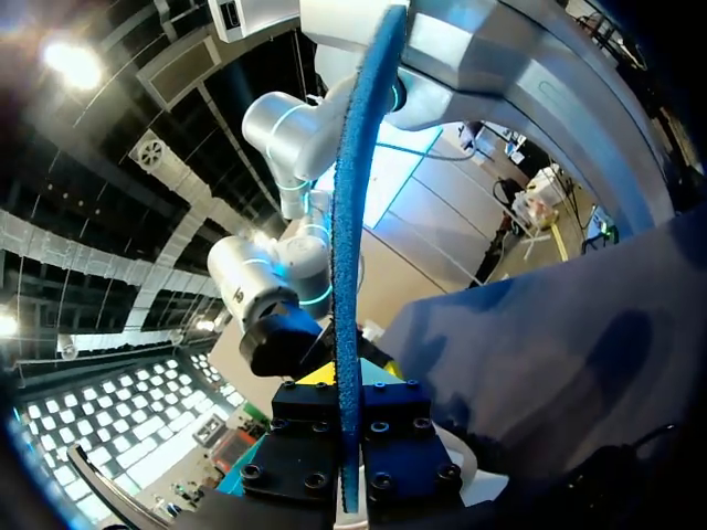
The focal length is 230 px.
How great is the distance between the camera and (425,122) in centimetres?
43.3

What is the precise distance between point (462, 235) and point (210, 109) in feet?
16.003

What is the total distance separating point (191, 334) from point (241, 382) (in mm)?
6489

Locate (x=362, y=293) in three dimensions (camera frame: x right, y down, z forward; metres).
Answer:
(0.103, 0.209, 2.153)

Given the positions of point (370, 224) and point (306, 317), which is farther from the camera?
point (370, 224)

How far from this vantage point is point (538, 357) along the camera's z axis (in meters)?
0.178

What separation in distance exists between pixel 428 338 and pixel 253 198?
22.278ft

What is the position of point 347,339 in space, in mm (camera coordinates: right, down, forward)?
(-1, 20, 64)

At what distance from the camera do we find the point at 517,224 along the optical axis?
185.7cm

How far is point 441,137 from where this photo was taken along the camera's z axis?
2.277 metres

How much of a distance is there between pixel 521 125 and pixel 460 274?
1936mm

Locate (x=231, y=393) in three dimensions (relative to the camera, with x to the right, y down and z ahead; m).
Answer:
(-3.860, 3.952, 6.025)

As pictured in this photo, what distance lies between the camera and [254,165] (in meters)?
5.313

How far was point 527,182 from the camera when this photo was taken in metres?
1.841

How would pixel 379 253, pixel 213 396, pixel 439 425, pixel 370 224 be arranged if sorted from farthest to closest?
pixel 213 396 > pixel 379 253 > pixel 370 224 > pixel 439 425

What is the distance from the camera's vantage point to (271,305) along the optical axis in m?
0.291

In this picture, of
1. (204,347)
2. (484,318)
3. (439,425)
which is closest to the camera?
(439,425)

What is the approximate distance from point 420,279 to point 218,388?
7295mm

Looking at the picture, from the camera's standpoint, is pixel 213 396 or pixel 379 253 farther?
pixel 213 396

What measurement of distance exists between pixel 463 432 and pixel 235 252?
0.408m

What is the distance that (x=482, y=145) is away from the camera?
2080 mm

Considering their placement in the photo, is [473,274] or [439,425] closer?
[439,425]

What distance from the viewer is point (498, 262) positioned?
201.3cm
